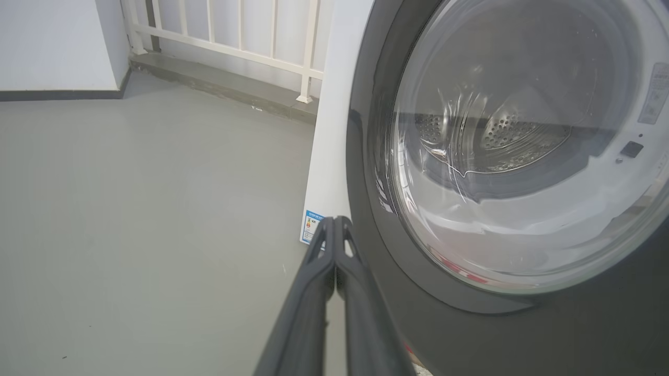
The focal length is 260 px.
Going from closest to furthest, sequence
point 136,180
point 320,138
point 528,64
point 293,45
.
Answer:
point 528,64 < point 320,138 < point 136,180 < point 293,45

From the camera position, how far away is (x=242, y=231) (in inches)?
27.54

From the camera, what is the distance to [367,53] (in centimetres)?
37.7

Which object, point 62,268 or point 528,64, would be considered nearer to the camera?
point 528,64

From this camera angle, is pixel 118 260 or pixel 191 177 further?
pixel 191 177

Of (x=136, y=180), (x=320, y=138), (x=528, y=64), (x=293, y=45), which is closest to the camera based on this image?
(x=528, y=64)

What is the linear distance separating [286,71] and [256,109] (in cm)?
25.7

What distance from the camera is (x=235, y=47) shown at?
4.416 ft

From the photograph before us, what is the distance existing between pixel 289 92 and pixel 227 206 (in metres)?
0.826

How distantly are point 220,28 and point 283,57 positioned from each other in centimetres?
37.5

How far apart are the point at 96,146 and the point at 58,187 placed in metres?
0.251

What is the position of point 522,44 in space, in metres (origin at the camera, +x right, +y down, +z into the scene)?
(0.264, -0.191, 0.347)

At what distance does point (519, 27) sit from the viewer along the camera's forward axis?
0.336 m

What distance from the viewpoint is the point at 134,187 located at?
0.767 m

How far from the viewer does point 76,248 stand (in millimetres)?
578

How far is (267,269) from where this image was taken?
0.621 meters

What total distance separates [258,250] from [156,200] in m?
0.353

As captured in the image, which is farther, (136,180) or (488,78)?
(136,180)

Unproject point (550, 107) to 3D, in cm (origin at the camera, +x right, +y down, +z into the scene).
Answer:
(33.3, -11.3, 38.3)

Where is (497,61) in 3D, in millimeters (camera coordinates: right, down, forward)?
(245, -179, 375)

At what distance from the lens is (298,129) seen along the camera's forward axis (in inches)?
48.45

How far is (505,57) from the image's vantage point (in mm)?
367

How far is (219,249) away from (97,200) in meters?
0.394
